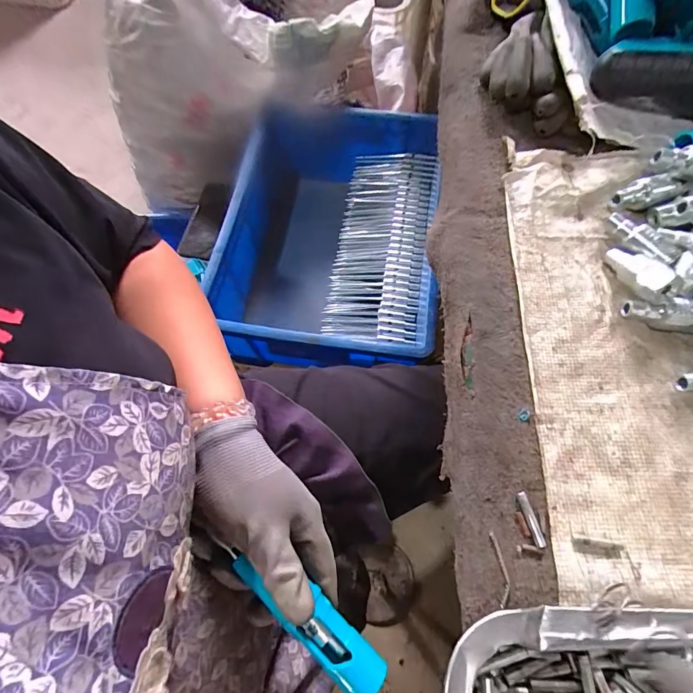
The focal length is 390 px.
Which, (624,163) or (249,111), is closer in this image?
(624,163)

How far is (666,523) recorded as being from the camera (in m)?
0.22

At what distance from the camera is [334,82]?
2.119 ft

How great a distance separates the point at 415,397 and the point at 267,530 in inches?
6.86

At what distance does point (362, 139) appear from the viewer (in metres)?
0.65

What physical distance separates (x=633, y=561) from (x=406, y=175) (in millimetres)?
575

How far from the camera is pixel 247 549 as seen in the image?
24.8 centimetres

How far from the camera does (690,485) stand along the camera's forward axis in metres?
0.23

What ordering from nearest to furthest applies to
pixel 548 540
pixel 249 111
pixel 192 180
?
pixel 548 540 < pixel 249 111 < pixel 192 180

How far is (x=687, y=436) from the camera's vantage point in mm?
241

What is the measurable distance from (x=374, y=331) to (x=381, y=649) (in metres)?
0.57

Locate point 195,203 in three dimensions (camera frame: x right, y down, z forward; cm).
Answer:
(-33.9, -32.0, 86.6)

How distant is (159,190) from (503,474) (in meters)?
0.90

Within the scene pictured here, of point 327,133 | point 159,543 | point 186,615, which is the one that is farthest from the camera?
point 327,133

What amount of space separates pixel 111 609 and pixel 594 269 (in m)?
0.35

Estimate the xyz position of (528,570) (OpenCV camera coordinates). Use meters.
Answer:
(0.101, 0.124, 0.215)

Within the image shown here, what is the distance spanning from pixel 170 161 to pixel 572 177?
71.1 cm

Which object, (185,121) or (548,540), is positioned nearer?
(548,540)

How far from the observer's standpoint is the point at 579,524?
0.733 feet

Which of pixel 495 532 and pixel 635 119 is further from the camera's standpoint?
pixel 635 119

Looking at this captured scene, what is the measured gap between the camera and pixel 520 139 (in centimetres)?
33.7

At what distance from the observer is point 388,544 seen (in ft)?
2.33

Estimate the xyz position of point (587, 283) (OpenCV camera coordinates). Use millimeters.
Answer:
(177, -47, 283)
